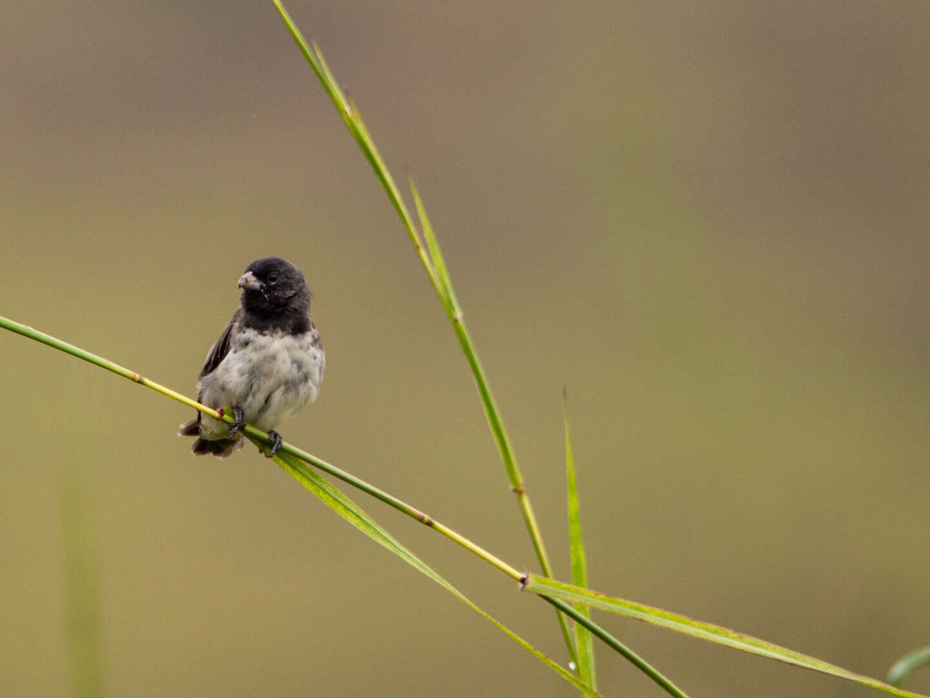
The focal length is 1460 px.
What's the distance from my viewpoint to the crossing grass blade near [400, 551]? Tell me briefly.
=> That's 67.1 cm.
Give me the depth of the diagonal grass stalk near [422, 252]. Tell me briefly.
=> Estimated at 67.8 cm.
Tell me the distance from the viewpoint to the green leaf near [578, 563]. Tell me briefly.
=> Depth: 70.3 cm.
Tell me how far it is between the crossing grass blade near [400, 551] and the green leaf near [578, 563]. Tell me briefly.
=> It's about 9.6 cm.
